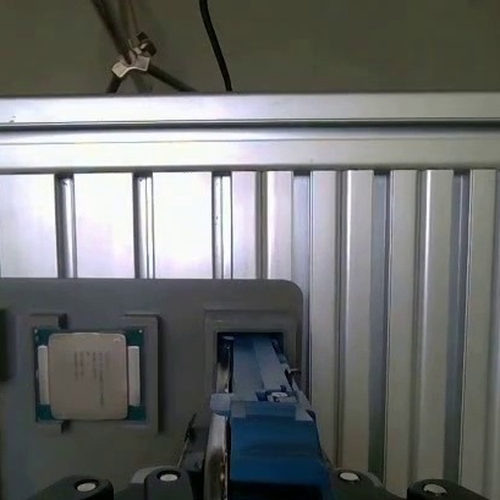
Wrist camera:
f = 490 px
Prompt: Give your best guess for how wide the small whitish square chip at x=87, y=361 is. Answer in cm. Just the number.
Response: 3.6

